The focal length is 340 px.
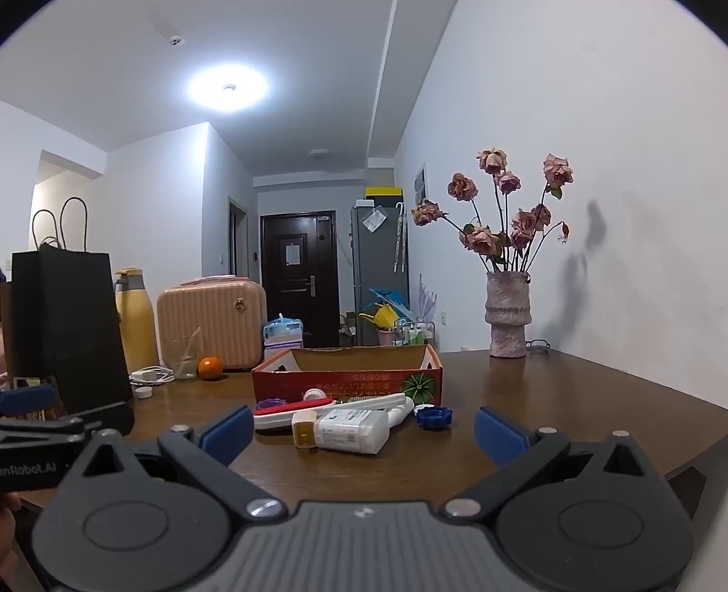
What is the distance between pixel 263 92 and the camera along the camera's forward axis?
2.323m

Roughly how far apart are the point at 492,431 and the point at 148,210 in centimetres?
362.1

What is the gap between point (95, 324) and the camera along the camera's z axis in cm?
50.9

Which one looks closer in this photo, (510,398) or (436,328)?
(510,398)

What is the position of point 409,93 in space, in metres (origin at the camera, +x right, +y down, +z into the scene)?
(0.357, -1.966, 2.322)

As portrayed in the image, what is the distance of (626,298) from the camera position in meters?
0.628

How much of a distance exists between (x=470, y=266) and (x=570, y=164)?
955 millimetres

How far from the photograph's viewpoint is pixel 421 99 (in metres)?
2.241

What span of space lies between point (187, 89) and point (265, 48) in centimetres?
82.4

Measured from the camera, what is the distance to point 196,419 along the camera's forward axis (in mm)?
523

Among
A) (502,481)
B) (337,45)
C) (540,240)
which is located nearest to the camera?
(502,481)

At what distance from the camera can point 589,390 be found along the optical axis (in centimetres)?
56.2

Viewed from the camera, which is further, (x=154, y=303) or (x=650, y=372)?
(x=154, y=303)

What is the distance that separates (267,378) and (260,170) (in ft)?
15.244

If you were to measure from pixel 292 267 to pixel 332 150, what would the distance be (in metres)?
1.912

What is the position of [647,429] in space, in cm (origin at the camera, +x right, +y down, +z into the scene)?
(41.4, 14.8, 35.3)

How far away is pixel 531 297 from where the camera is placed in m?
1.109

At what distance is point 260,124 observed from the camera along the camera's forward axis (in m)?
2.933

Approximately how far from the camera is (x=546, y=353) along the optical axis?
0.918m

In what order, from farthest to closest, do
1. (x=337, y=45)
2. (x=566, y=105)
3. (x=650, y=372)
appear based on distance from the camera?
(x=337, y=45)
(x=566, y=105)
(x=650, y=372)

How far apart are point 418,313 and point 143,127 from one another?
3374 mm

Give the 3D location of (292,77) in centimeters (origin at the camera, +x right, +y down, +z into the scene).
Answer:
(-60.2, -205.1, 215.6)

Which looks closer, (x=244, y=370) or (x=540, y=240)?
(x=244, y=370)
